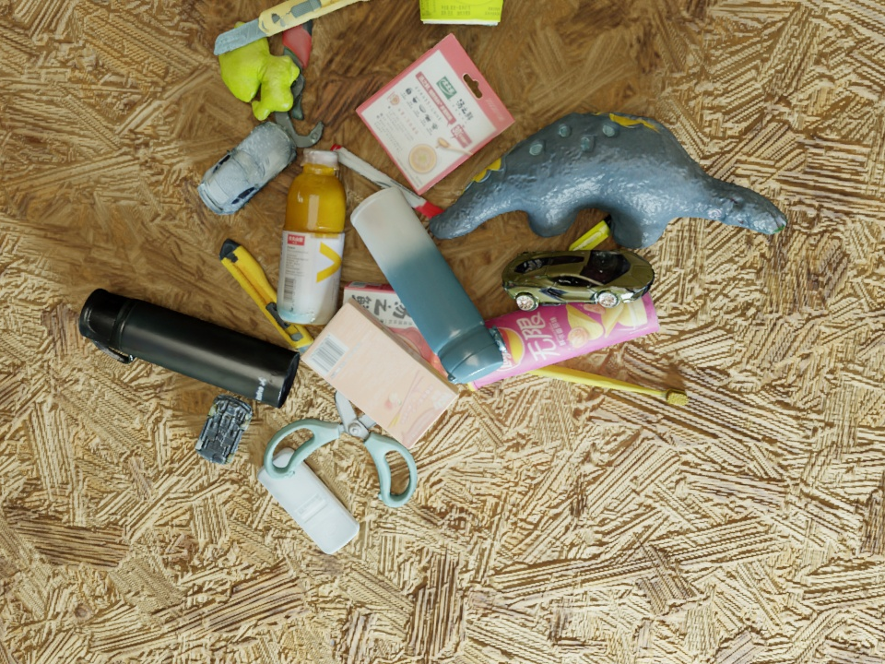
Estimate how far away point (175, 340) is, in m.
0.936
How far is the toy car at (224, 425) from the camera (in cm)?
98.5
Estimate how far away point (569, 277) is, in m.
0.857
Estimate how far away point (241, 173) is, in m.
0.907
